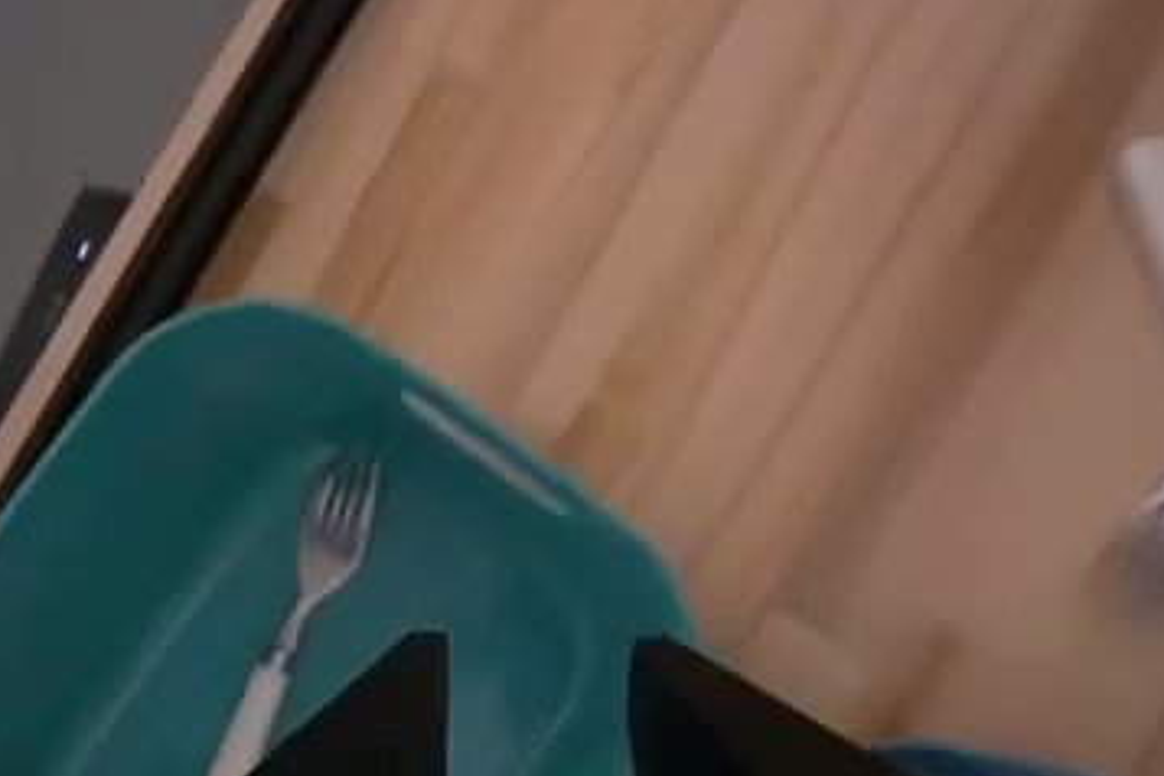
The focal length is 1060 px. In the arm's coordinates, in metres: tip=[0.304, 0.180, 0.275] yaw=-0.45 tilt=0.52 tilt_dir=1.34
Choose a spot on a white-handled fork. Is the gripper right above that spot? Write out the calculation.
White-handled fork: at (340, 500)
Where the gripper would land: (588, 684)
Gap right in the image ≈ -0.091 m
Gap up in the image ≈ 0.068 m
Image right, in the arm's axes = (cos(yaw), sin(yaw)) = (cos(-0.45), sin(-0.45)) = (0.900, -0.435)
Image up, in the arm's axes = (-sin(yaw), cos(yaw)) = (0.435, 0.900)
Move = gap right × image right + gap up × image up = -0.091 × (0.900, -0.435) + 0.068 × (0.435, 0.900) = (-0.052, 0.101) m
New position = tip + move = (0.304, 0.180) + (-0.052, 0.101) = (0.252, 0.281) m
Length of the move = √((-0.052)² + 0.101²) = 0.114 m
Lined up (within 0.02 m)? 0.114 ≥ 0.02, so no
